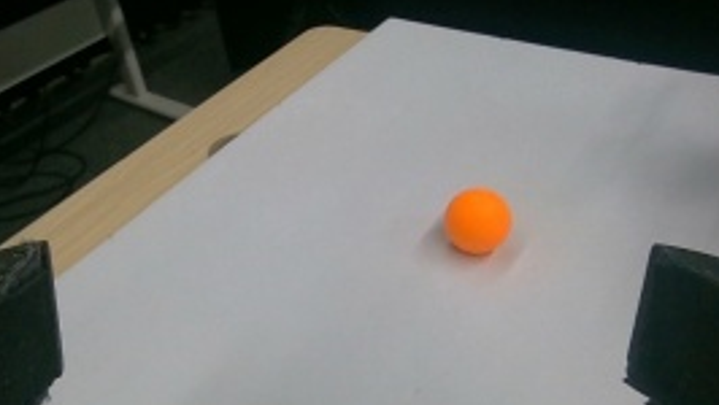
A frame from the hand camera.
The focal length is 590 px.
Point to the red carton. I can't see the red carton here.
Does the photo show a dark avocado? No.
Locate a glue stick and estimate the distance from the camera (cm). I don't see a glue stick.
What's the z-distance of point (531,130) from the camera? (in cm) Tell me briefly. 48.3 cm from the camera.
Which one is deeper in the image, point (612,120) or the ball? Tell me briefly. Point (612,120) is farther.
